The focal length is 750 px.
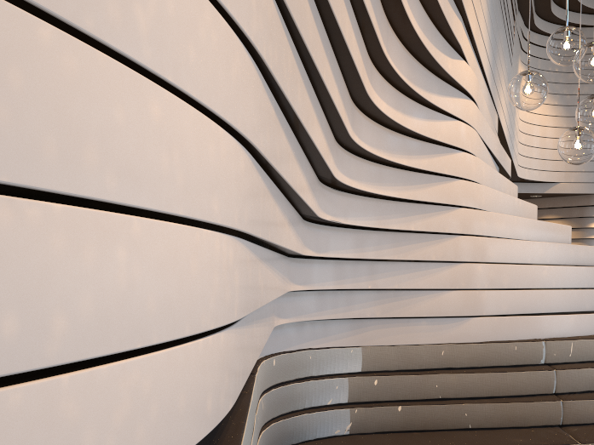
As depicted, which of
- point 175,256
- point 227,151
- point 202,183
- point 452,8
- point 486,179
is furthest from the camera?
point 486,179

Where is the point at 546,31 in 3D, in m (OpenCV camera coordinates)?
(3.97, -3.03, 12.25)

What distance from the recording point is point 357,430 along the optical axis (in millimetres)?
4451

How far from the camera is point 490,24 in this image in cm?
616

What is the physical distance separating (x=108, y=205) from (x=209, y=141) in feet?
0.97

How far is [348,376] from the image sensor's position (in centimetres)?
451

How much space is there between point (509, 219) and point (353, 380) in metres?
1.81

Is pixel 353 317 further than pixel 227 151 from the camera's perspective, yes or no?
Yes

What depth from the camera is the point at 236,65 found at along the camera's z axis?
1392mm

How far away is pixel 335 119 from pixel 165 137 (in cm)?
212

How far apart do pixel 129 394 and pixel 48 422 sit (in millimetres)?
179

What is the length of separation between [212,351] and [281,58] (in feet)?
2.70

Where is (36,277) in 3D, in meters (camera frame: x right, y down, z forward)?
(-0.26, 0.06, 0.74)

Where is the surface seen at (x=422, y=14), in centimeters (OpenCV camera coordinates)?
(62, -103, 384)

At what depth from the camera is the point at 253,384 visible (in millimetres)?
2994

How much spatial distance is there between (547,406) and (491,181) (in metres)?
1.71

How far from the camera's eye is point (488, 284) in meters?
5.07

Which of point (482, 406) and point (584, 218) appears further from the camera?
point (584, 218)

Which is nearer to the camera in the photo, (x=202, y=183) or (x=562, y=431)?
(x=202, y=183)

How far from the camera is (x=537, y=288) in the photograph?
238 inches

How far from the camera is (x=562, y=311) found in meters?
5.60

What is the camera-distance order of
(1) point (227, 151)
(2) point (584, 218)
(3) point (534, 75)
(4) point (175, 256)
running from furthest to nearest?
(2) point (584, 218) > (3) point (534, 75) > (1) point (227, 151) > (4) point (175, 256)

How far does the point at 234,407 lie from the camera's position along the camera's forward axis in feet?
8.04
